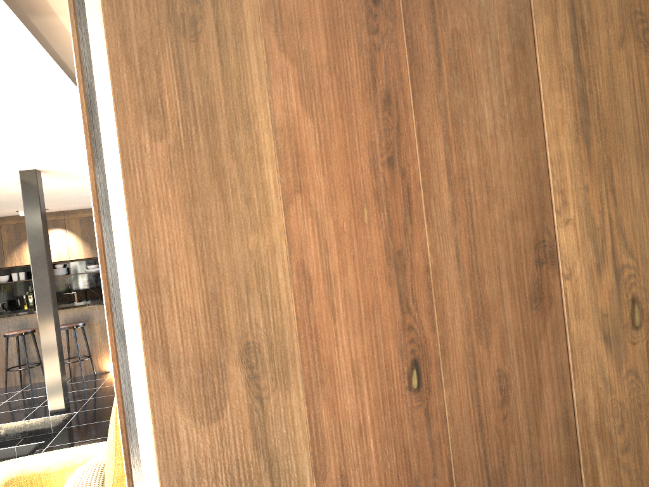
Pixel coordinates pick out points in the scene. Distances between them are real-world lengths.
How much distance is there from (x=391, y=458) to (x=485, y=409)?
231 mm

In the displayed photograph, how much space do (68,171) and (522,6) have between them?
6349 mm

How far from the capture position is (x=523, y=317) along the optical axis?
1.24m

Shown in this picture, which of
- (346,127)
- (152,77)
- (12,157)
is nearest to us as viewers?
(152,77)

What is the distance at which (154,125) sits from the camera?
3.59 ft

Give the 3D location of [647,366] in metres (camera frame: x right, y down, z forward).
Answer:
(0.74, 0.26, 1.30)

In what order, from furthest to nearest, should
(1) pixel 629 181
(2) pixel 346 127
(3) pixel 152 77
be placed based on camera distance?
(1) pixel 629 181
(2) pixel 346 127
(3) pixel 152 77

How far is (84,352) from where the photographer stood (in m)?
8.16

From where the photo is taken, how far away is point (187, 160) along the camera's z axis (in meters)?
1.10

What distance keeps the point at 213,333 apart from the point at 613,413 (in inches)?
36.0

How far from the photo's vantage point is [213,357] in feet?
3.65

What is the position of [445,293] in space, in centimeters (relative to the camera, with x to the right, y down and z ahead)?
(26, 9, 120)

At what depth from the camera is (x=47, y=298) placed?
6.21 m

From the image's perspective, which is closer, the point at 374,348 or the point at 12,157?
the point at 374,348

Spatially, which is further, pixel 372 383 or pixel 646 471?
pixel 646 471

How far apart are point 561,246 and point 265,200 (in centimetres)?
67

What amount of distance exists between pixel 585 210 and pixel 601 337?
0.29 metres

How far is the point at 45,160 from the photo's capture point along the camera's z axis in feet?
19.0

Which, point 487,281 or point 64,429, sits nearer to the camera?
point 487,281

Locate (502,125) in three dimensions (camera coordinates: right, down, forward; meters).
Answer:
(0.39, -0.28, 1.23)

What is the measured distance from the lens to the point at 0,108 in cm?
382

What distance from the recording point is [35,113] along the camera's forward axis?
13.2ft

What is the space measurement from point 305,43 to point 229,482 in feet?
2.94
